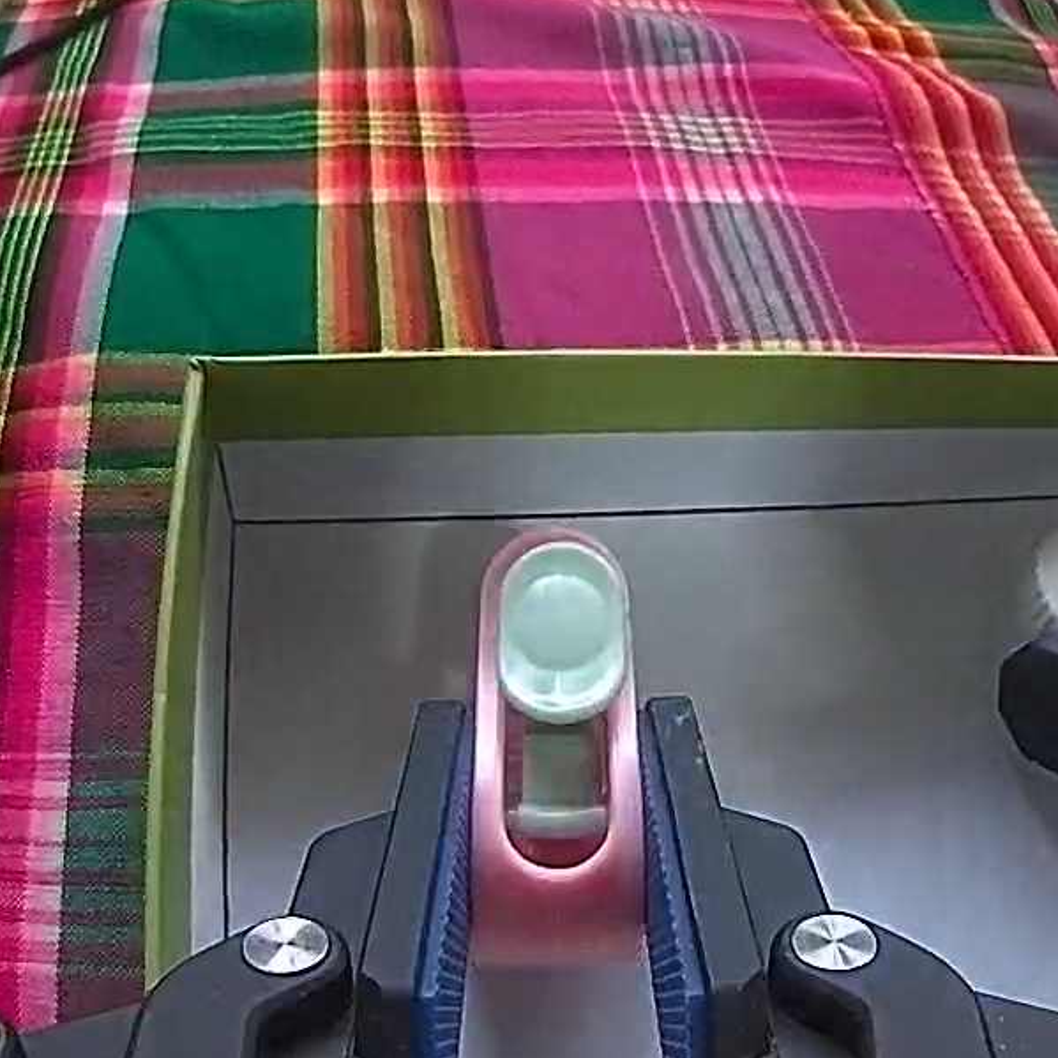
Q1. Robot gripper fingers open to 30 millimetres: is the pink clip too wide to fit between them? Write 1 for yes and 0 for no.
A1. 0

Q2. Does the white round cap at <566, 599> have a width above 30 millimetres? Write 1 for yes and 0 for no.
A2. 0

Q3. What camera-frame translation would place the white round cap at <566, 599> exactly where the pink clip at <555, 735> is (left/right, up/down, forward/back)?
A3. Left 1 millimetre, down 14 millimetres, back 9 millimetres

